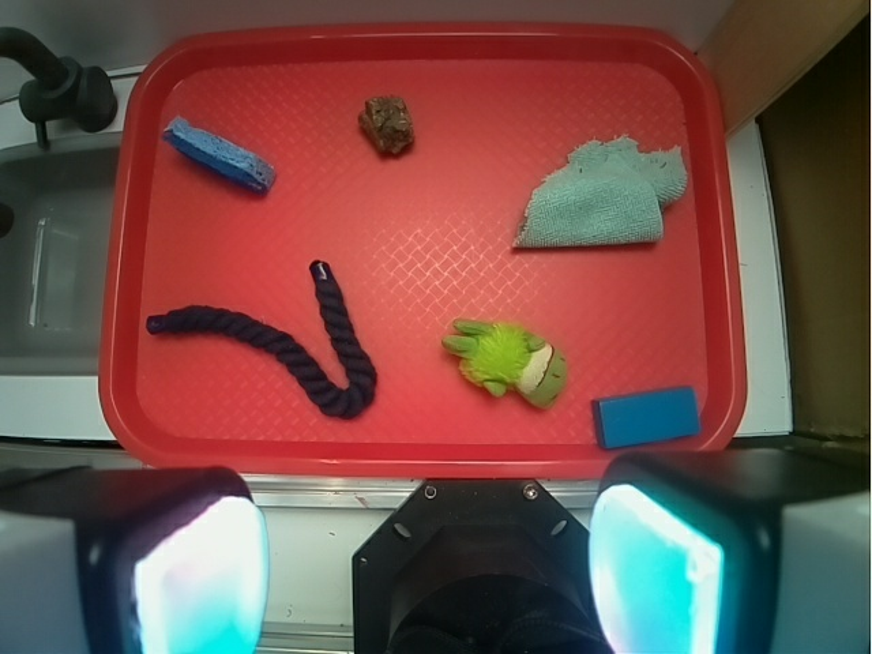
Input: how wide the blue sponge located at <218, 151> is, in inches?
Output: About 0.9 inches
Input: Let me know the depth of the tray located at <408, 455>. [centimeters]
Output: About 29.3 centimeters
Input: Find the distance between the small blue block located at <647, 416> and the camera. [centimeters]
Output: About 28.7 centimeters
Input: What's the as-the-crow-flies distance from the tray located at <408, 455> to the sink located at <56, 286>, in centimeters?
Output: About 29.7 centimeters
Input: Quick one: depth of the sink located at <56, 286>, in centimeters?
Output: About 32.7 centimeters
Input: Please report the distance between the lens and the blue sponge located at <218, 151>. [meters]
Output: About 0.302 meters
